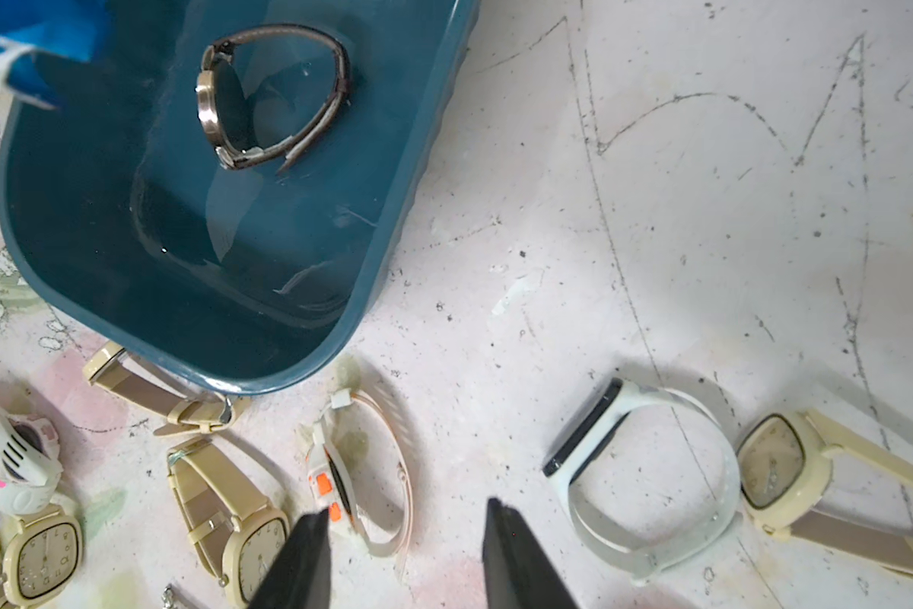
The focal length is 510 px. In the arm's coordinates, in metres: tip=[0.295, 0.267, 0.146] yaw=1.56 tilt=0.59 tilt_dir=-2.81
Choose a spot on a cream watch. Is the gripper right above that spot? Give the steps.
Cream watch: pixel (21, 551)
Spot straight below the gripper: (470, 401)
Error right in the picture ~ -0.211 m
Error up in the picture ~ -0.073 m
Picture right, in the arm's axes = (cos(yaw), sin(yaw)) = (cos(1.56), sin(1.56)) = (0.011, 1.000)
Picture up, in the arm's axes = (-sin(yaw), cos(yaw)) = (-1.000, 0.011)
Move = error right * picture right + error up * picture up = -0.211 * (0.011, 1.000) + (-0.073) * (-1.000, 0.011) = (0.071, -0.212) m
New position = tip + move = (0.295, 0.267) + (0.071, -0.212) = (0.366, 0.055) m
Distance to move = sqrt(0.071**2 + (-0.212)**2) = 0.224 m
Lined up (within 0.02 m)? 0.224 >= 0.02, so no
